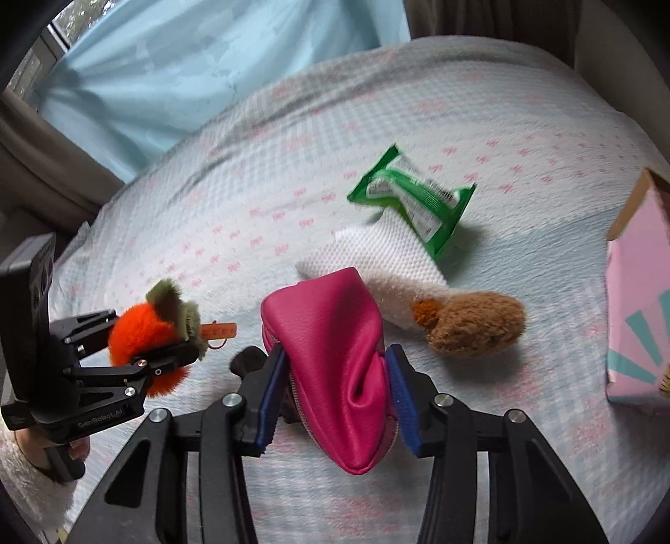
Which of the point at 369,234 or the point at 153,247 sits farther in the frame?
the point at 153,247

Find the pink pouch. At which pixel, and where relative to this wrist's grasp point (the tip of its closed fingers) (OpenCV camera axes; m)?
(335,356), offset (-0.001, -0.006, -0.020)

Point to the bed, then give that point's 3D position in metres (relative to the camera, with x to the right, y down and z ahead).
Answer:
[293, 188], at (-0.047, -0.113, 0.284)

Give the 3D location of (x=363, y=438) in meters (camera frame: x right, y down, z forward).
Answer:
(0.011, 0.061, 0.089)

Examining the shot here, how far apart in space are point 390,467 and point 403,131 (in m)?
0.35

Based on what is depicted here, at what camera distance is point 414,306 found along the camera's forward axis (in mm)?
160

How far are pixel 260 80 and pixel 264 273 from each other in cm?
72.2

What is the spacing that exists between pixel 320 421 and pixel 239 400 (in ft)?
0.12

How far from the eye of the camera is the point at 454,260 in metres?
0.19

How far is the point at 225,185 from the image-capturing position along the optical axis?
339mm

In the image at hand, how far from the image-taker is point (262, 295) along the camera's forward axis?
23.9 centimetres

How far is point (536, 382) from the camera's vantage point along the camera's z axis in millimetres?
135

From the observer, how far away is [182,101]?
55.5 centimetres

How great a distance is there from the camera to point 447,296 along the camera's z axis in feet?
0.49

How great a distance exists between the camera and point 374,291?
0.17 metres

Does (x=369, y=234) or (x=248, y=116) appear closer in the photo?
(x=369, y=234)

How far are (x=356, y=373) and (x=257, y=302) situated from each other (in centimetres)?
15.6

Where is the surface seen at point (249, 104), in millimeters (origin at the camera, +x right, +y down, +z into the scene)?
(-161, -342, 379)
